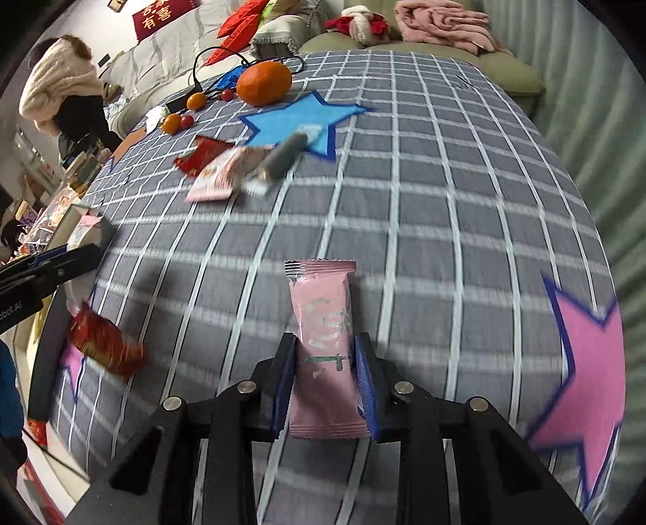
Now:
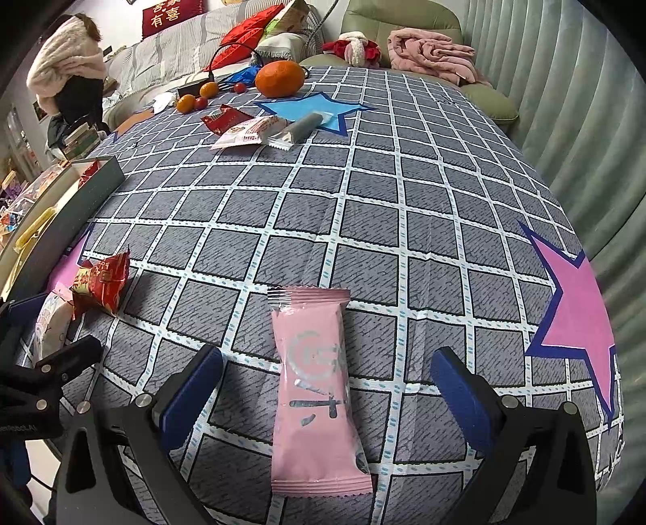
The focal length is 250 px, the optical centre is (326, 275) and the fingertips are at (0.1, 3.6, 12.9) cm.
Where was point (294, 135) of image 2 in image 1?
[270, 172]
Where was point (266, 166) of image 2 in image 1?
[239, 224]
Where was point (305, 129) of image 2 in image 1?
[283, 160]
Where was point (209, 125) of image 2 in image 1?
[182, 167]
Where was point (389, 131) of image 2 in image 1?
[389, 145]
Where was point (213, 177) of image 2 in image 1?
[189, 240]
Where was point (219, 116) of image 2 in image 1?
[191, 154]
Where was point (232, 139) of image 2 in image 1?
[204, 187]
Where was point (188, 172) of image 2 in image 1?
[168, 230]
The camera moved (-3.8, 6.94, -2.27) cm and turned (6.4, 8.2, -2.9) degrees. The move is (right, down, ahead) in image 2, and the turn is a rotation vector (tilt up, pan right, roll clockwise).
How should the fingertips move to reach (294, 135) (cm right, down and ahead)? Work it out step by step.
Same point in image 1: (270, 172)
Lens distortion: too large to triangulate
Estimated depth: about 20.8 cm
Right of the camera: about -3.0 cm
Down from the camera: about -13.3 cm
From the fingertips = (right, down, depth) - fingertips = (-3.0, -13.3, 20.8) - (0.1, 3.6, 12.9) = (-3.1, -16.9, 7.9) cm
Between the fingers? no
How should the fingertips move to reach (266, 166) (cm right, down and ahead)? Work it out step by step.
Same point in image 1: (239, 224)
Lens distortion: too large to triangulate
Estimated depth: about 19.4 cm
Right of the camera: about -5.1 cm
Down from the camera: about -9.4 cm
From the fingertips = (right, down, depth) - fingertips = (-5.1, -9.4, 19.4) - (0.1, 3.6, 12.9) = (-5.2, -13.0, 6.5) cm
Between the fingers? no
